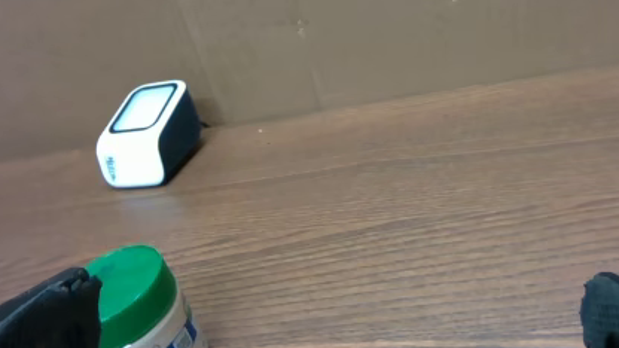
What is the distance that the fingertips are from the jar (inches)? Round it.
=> roughly 9 inches
